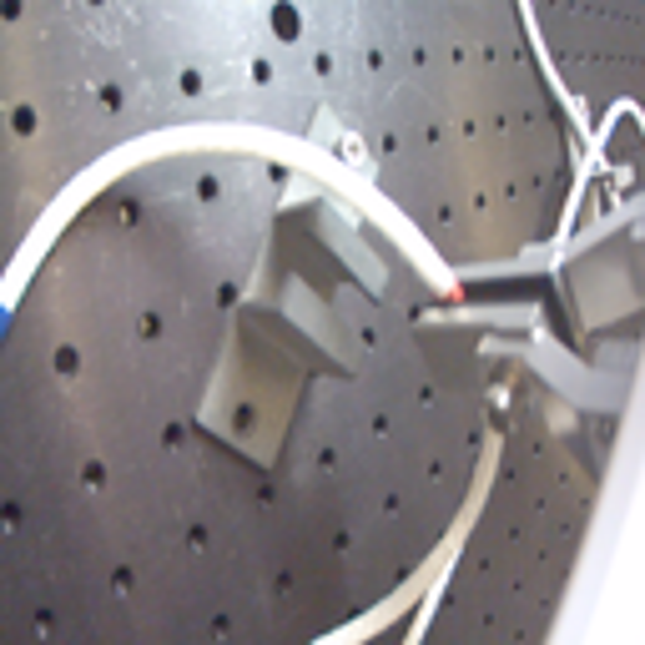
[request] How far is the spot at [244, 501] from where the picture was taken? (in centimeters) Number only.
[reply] 15.5
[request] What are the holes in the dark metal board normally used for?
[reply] Bolting or fastening parts in place
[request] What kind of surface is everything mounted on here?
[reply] It is a dark metal board with a regular grid of round holes.
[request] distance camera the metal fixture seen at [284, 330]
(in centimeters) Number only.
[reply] 14.2
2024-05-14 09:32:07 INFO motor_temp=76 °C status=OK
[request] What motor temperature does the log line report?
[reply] The log line reports a motor temperature of 76 °C.
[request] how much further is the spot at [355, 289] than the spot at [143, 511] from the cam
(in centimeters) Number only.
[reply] 4.3
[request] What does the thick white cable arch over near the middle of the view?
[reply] It arches over the upper part of a grey bracket fixed to the board.
